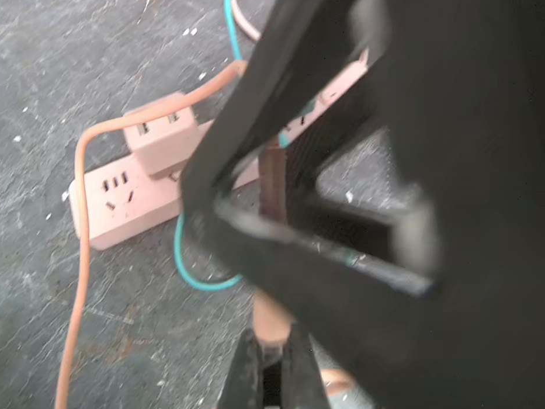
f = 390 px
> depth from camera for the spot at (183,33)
34.9 cm
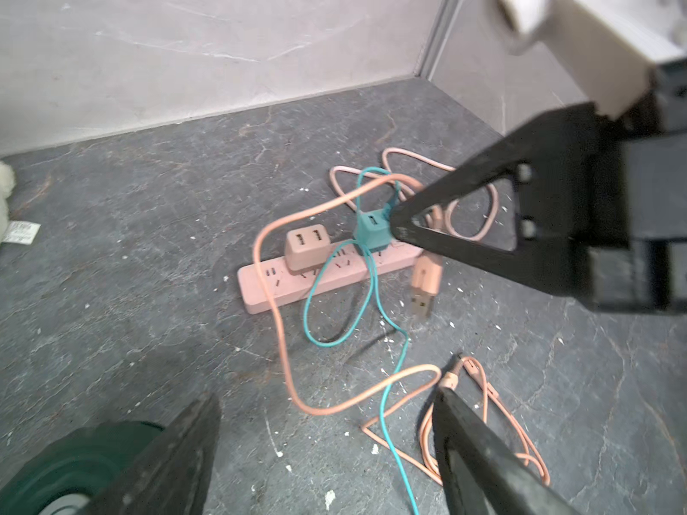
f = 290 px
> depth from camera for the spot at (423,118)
61.0 cm
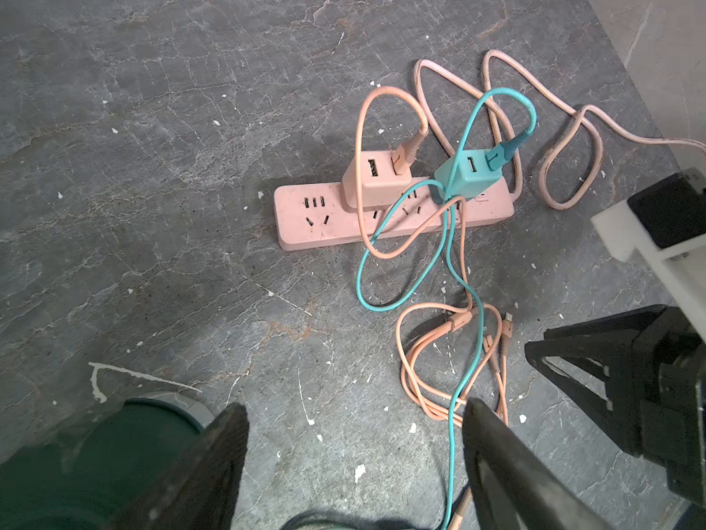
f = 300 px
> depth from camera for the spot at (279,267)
24.1 cm
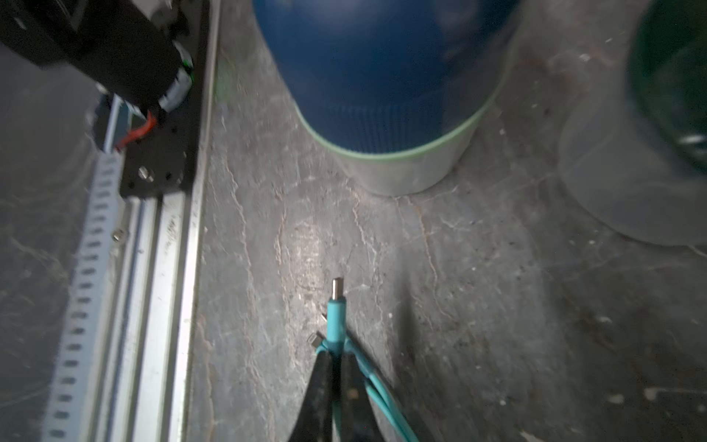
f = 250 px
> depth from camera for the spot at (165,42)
20.2 cm
